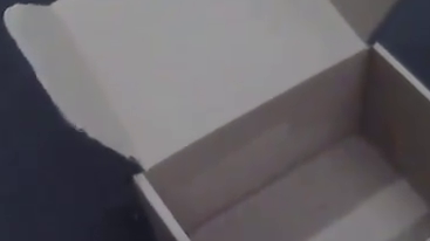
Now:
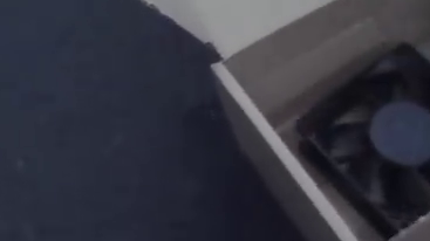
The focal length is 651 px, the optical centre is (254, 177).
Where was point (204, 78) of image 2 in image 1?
[130, 178]
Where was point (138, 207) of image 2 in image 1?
out of view
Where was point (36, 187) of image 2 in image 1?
out of view
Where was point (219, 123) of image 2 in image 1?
[144, 221]
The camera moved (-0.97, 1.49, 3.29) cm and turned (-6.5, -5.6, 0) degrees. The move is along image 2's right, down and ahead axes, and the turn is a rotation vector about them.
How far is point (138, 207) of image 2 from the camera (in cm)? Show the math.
Match in image 1: out of view, so can't triangulate
Estimated depth ≈ 39.4 cm
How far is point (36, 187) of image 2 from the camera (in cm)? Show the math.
Match in image 1: out of view, so can't triangulate
Estimated depth ≈ 41.1 cm
